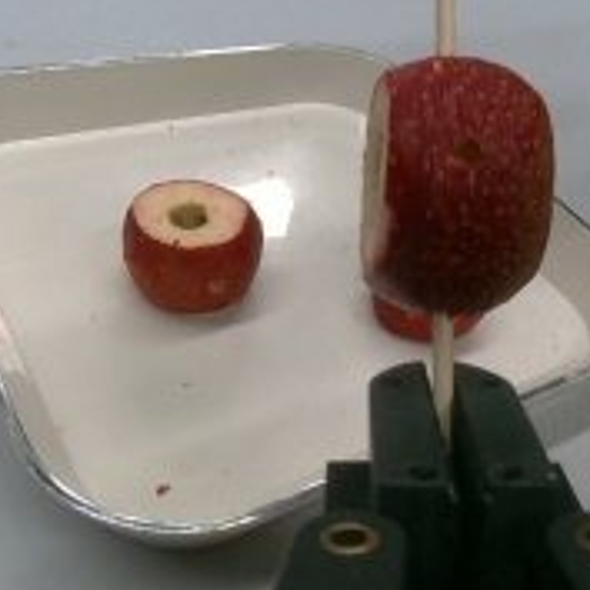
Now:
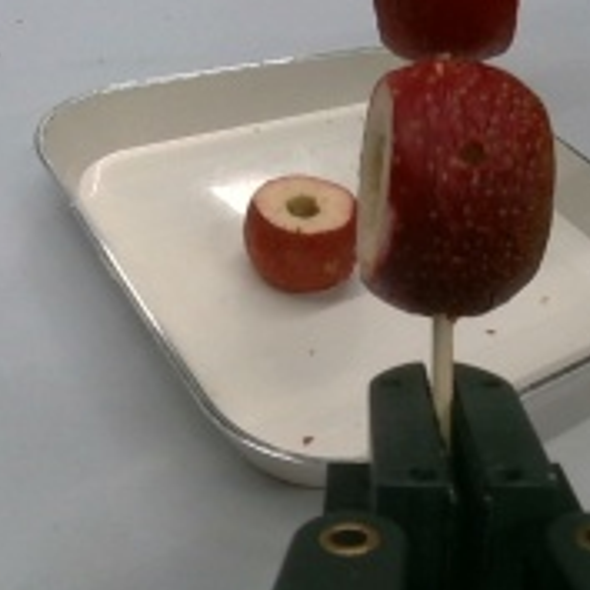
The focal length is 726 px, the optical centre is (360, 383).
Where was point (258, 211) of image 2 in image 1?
[134, 220]
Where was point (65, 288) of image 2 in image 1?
out of view
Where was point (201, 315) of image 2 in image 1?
[64, 335]
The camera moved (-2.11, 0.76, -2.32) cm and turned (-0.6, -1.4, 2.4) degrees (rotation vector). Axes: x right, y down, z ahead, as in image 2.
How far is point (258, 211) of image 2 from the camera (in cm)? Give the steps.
Match in image 1: (134, 220)
Lens distortion: small
With the camera's turn undone = (134, 220) rotated by (0.6, 1.4, -2.4) degrees = (146, 222)
Parallax in x = 146 − 258 = -112 px
Pixels from centre = 146 − 360 = -214 px
Depth = (focal length × move right − pixels from centre × move ahead) ÷ parallax = (726 × (-2.11) − (-214) × (-2.32)) ÷ (-112) = (-1531.86 − 496.48) ÷ (-112) = -2028.34 ÷ (-112) = 18.1 cm
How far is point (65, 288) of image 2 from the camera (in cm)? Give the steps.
Match in image 1: out of view, so can't triangulate
Estimated depth ≈ 18.3 cm
